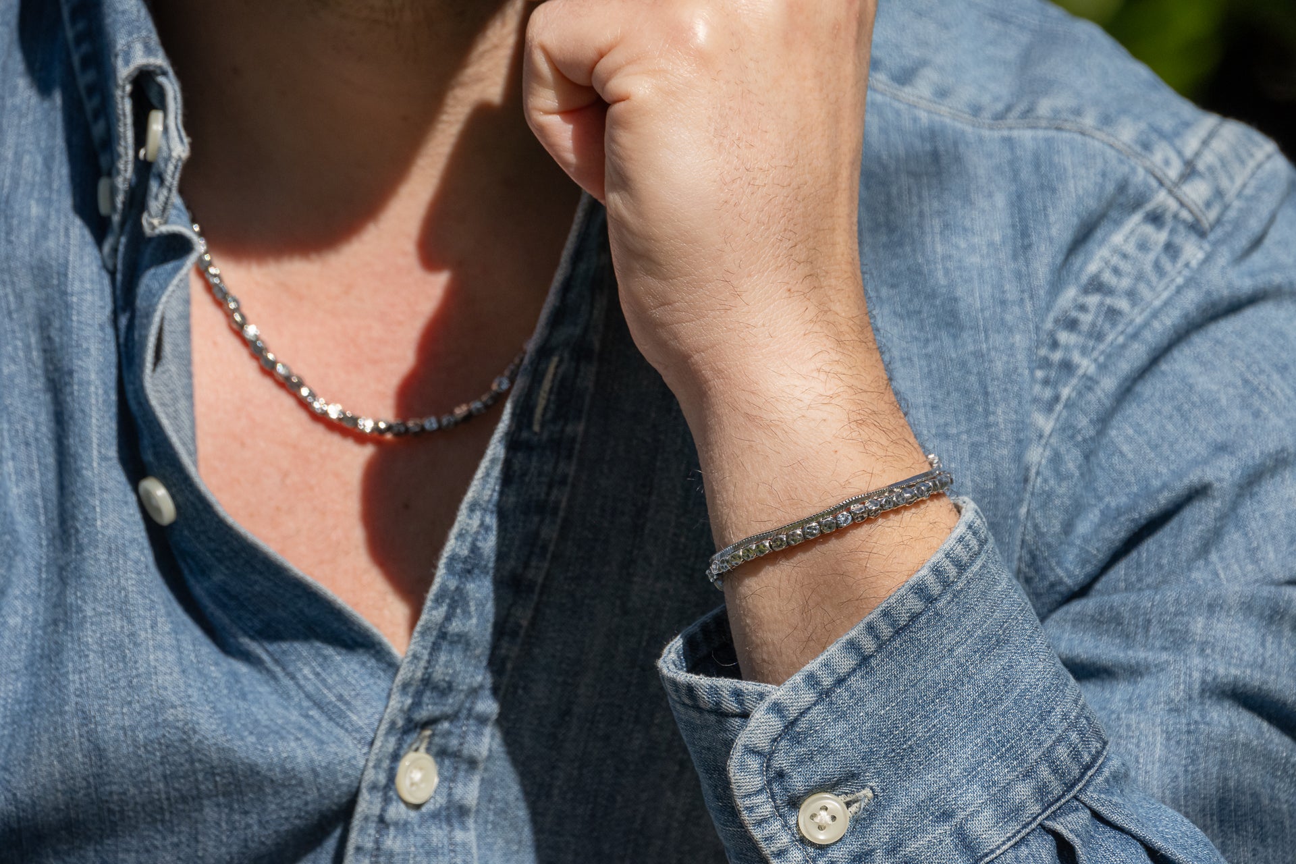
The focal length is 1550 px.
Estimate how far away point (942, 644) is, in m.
0.369
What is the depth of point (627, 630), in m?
0.419
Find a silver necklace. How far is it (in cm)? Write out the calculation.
Location: (333, 407)
Edge pixels: (198, 262), (468, 420)
Size in the image = √((468 - 198)² + (420 - 262)²) = 313 px
True size ≈ 8.9 cm
Distance = focal length × true size / size in the image = 1550 × 8.9 / 313 = 44.1 cm
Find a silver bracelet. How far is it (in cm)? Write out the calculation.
Location: (831, 518)
Edge pixels: (707, 568), (950, 474)
Size in the image = √((950 - 707)² + (568 - 474)²) = 261 px
True size ≈ 6.2 cm
Distance = focal length × true size / size in the image = 1550 × 6.2 / 261 = 36.8 cm
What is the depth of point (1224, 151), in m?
0.452
